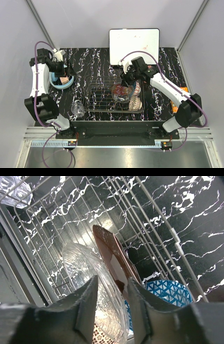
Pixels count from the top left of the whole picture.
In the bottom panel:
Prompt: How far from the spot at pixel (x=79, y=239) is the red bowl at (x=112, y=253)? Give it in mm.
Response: Straight line: 188 mm.

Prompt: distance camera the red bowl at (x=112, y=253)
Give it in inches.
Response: It's 6.7 in away.

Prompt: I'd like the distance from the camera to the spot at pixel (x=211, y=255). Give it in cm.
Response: 28.3 cm, roughly.

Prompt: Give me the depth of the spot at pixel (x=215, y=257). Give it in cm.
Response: It's roughly 28.2 cm from the lens.

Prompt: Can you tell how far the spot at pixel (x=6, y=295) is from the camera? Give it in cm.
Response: 37.8 cm.

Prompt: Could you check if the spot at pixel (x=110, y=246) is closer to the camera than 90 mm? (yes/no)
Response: No

